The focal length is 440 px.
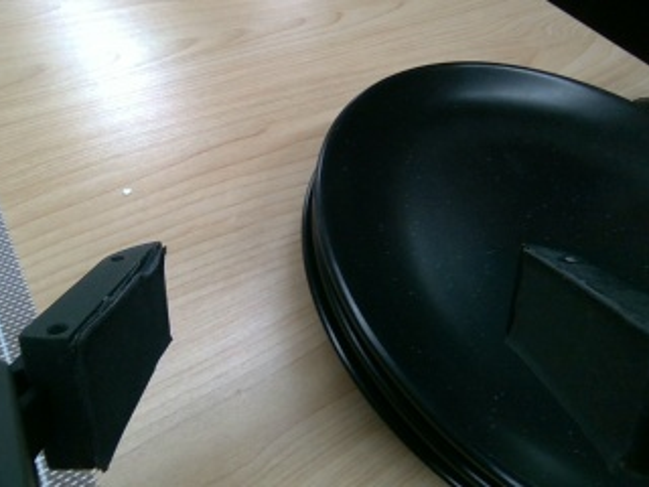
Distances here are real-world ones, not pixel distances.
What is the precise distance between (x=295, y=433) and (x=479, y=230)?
11.9 centimetres

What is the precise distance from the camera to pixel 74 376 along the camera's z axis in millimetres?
62

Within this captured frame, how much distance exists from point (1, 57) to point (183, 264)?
0.173 m

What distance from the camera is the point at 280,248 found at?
200 mm

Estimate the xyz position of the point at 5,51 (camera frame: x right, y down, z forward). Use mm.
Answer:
(-182, -109, 239)

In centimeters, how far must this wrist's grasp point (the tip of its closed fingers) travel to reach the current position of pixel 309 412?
7.2

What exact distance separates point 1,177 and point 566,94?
0.918ft

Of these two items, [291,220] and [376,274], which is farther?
[291,220]

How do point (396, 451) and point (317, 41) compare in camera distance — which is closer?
point (396, 451)

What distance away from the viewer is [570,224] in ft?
0.717

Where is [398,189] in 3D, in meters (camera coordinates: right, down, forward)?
(0.033, -0.024, 0.198)

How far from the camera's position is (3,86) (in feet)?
0.732

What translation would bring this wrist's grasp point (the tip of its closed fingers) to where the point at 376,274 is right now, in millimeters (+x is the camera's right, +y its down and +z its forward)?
(16, 5, 56)

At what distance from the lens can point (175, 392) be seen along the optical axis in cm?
15.5

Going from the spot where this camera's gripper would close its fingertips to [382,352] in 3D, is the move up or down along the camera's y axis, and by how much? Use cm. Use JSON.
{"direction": "down", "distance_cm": 2.5}

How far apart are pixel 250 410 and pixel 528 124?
195 millimetres

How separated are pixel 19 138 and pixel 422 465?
9.05 inches

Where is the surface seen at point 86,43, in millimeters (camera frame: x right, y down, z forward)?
(-144, -121, 257)

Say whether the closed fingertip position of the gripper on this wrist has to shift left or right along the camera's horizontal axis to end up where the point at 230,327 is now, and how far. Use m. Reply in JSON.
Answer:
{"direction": "left", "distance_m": 0.041}

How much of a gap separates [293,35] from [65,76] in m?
0.149

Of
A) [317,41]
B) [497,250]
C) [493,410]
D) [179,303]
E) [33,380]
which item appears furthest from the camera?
[317,41]

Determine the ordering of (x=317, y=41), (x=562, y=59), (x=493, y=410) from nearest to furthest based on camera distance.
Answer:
(x=493, y=410) < (x=317, y=41) < (x=562, y=59)

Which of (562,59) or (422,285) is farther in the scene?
(562,59)

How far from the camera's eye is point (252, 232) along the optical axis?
20.2 cm

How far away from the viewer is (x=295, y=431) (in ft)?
0.512

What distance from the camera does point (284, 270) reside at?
0.635 ft

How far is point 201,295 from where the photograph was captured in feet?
0.585
